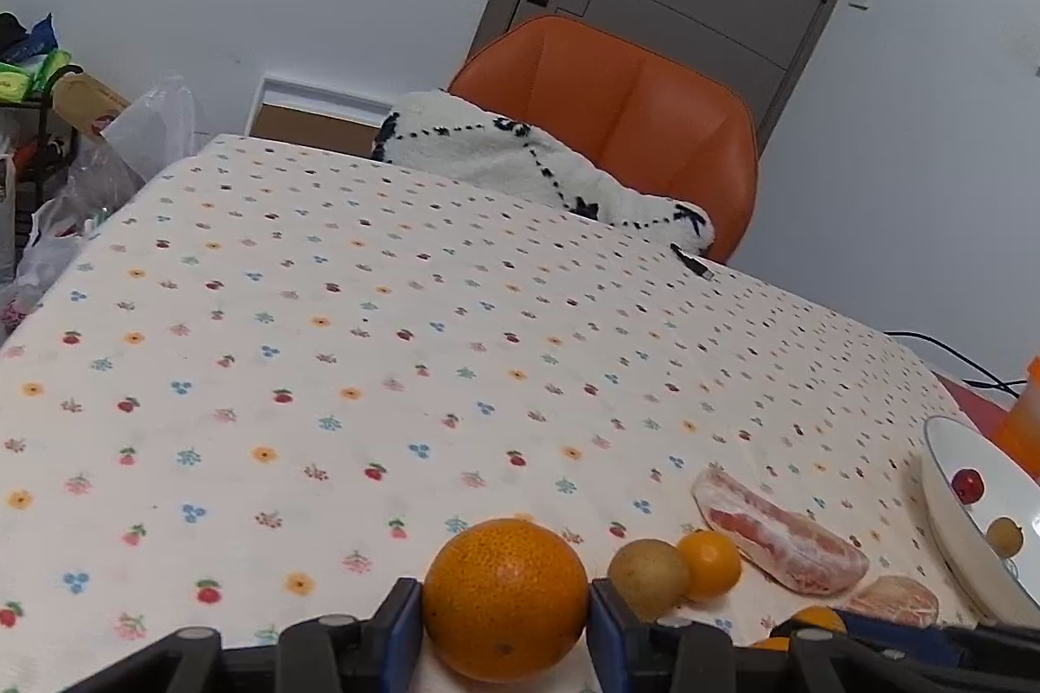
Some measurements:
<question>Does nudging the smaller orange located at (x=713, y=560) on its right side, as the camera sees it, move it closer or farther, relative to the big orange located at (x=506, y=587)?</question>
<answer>Closer.</answer>
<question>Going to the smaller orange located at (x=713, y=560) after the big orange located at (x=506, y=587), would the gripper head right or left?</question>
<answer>Right.</answer>
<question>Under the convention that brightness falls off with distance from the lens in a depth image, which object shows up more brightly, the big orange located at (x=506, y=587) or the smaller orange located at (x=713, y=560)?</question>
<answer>The big orange.</answer>
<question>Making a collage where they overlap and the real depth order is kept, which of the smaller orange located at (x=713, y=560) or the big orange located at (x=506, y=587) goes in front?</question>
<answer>The big orange.</answer>
